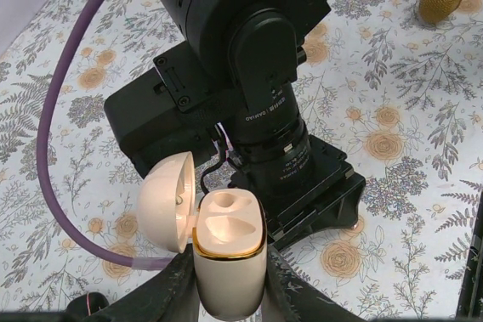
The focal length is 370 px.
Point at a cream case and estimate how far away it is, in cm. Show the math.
Position in the image: (224, 229)
Opposite edges: (157, 164), (262, 291)
Size in the image = sqrt((262 - 157)^2 + (291 - 164)^2) = 165 px
True size: about 5.2 cm
Distance = focal length * true size / size in the image = 370 * 5.2 / 165 = 11.7 cm
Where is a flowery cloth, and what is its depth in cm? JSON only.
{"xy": [397, 87], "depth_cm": 45.1}
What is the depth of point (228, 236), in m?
0.110
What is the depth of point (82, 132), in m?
0.490
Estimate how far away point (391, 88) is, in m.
0.451
